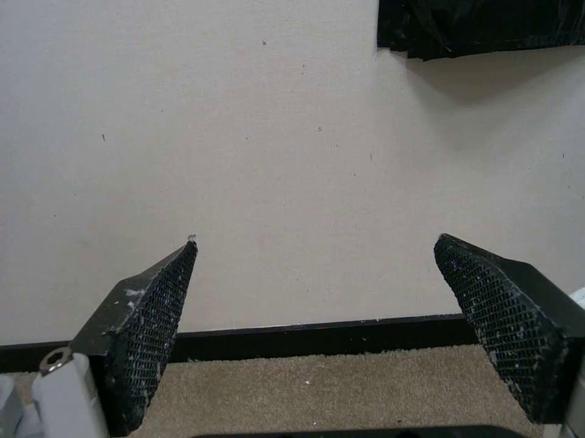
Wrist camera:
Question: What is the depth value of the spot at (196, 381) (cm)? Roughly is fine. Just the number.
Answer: 56

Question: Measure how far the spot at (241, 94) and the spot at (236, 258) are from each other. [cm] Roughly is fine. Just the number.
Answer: 21

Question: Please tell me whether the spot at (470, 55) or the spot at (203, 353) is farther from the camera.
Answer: spot at (203, 353)

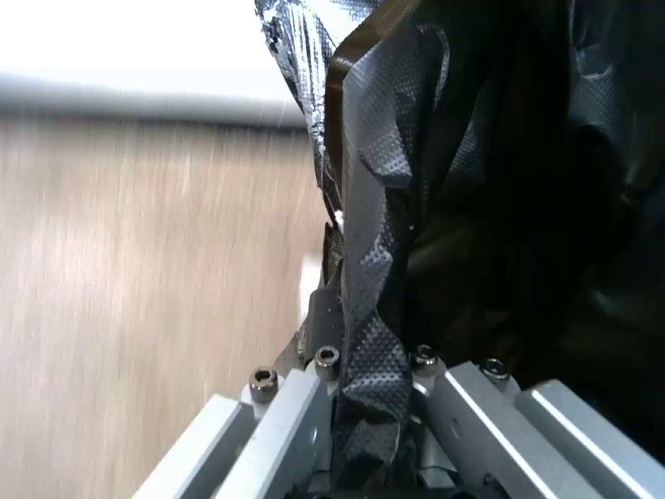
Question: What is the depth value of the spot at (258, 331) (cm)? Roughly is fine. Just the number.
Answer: 40

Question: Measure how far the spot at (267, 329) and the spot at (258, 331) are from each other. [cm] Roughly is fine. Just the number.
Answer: 1

